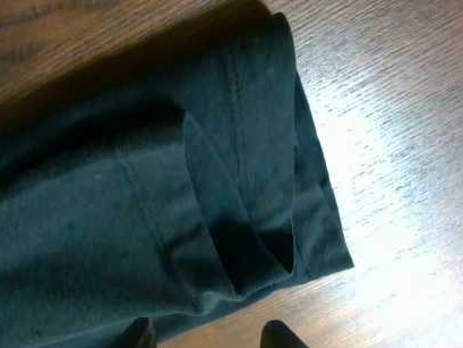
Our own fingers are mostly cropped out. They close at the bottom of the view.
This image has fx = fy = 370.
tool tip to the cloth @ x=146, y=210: 74 mm
